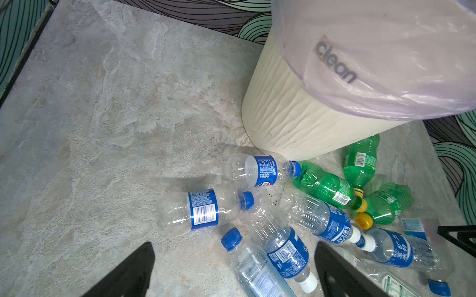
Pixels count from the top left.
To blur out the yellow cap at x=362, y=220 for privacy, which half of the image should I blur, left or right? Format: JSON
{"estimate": "right"}
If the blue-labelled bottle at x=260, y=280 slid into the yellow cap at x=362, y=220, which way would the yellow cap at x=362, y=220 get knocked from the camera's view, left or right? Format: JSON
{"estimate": "right"}
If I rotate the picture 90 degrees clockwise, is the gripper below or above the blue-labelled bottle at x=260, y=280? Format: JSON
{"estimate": "above"}
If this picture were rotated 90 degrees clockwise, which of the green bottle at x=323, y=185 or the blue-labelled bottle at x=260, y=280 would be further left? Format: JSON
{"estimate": "the blue-labelled bottle"}
